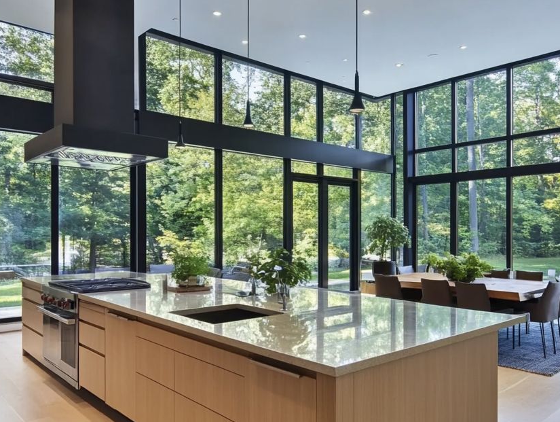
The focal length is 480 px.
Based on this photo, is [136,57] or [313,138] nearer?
[136,57]

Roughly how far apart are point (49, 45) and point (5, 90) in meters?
0.89

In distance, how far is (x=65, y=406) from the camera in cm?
394

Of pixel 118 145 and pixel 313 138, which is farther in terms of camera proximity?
pixel 313 138

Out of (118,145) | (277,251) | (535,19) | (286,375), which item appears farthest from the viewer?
(535,19)

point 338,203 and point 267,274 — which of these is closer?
point 267,274

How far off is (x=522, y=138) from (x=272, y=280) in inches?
258

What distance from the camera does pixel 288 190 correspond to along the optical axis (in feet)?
28.3

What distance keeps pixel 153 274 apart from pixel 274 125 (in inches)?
154

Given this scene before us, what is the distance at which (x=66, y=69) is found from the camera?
4.43 metres

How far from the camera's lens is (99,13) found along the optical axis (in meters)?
4.53

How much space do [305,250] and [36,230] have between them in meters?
4.42

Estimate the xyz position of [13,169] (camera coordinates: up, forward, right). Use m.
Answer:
(0.55, 6.50, -3.47)

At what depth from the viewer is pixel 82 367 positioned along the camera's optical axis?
3.99 meters

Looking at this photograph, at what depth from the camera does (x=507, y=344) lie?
5717mm

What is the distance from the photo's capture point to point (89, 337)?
3886mm

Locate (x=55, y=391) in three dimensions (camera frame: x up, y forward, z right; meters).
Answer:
(-1.56, 4.29, -1.94)

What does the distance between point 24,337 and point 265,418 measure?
13.5 ft

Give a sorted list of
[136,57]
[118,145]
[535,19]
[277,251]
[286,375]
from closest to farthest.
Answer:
1. [286,375]
2. [277,251]
3. [118,145]
4. [535,19]
5. [136,57]

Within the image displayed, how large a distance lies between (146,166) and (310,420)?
18.6ft

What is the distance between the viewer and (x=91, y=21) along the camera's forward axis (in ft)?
14.7

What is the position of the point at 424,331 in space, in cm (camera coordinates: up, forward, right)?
(-63, 248, 76)

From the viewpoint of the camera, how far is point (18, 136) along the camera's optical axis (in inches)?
258
